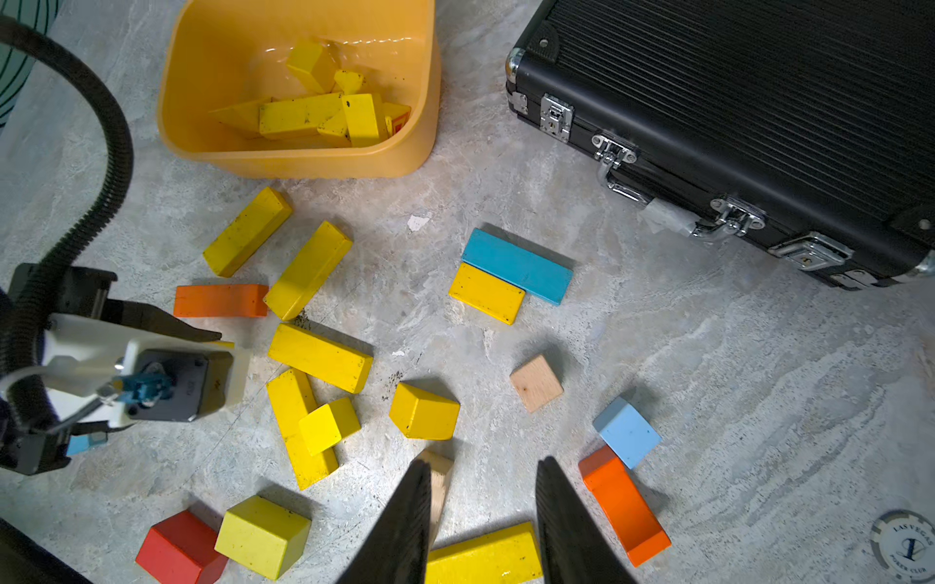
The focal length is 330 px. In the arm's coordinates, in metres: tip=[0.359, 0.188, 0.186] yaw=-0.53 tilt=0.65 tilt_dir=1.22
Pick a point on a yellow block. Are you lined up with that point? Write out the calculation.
Yellow block: pixel (319, 256)
Where the gripper would land if lowered vertically: (503, 395)
Error right in the picture ~ -0.167 m
Error up in the picture ~ 0.112 m
Picture right, in the arm's axes = (cos(yaw), sin(yaw)) = (cos(-0.53), sin(-0.53)) = (0.863, -0.506)
Picture up, in the arm's axes = (-sin(yaw), cos(yaw)) = (0.506, 0.863)
Move = error right * picture right + error up * picture up = -0.167 * (0.863, -0.506) + 0.112 * (0.506, 0.863) = (-0.087, 0.181) m
Target = tip + move = (0.359, 0.188) + (-0.087, 0.181) = (0.272, 0.369) m
Length of the move = sqrt((-0.087)**2 + 0.181**2) = 0.201 m
Lined up (within 0.02 m)? 0.201 >= 0.02, so no
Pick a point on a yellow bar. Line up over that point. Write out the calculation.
Yellow bar: pixel (482, 290)
Where the gripper would land if lowered vertically: (503, 395)
Error right in the picture ~ -0.017 m
Error up in the picture ~ 0.080 m
Picture right, in the arm's axes = (cos(yaw), sin(yaw)) = (cos(-0.53), sin(-0.53)) = (0.863, -0.506)
Picture up, in the arm's axes = (-sin(yaw), cos(yaw)) = (0.506, 0.863)
Move = error right * picture right + error up * picture up = -0.017 * (0.863, -0.506) + 0.080 * (0.506, 0.863) = (0.026, 0.078) m
Target = tip + move = (0.359, 0.188) + (0.026, 0.078) = (0.385, 0.266) m
Length of the move = sqrt(0.026**2 + 0.078**2) = 0.082 m
Lined up before the move (within 0.02 m)? 0.082 >= 0.02, so no
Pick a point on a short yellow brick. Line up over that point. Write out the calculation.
Short yellow brick: pixel (300, 349)
Where the gripper would land if lowered vertically: (503, 395)
Error right in the picture ~ -0.178 m
Error up in the picture ~ 0.034 m
Picture right, in the arm's axes = (cos(yaw), sin(yaw)) = (cos(-0.53), sin(-0.53)) = (0.863, -0.506)
Picture up, in the arm's axes = (-sin(yaw), cos(yaw)) = (0.506, 0.863)
Move = error right * picture right + error up * picture up = -0.178 * (0.863, -0.506) + 0.034 * (0.506, 0.863) = (-0.136, 0.119) m
Target = tip + move = (0.359, 0.188) + (-0.136, 0.119) = (0.223, 0.307) m
Length of the move = sqrt((-0.136)**2 + 0.119**2) = 0.181 m
Lined up before the move (within 0.02 m)? 0.181 >= 0.02, so no
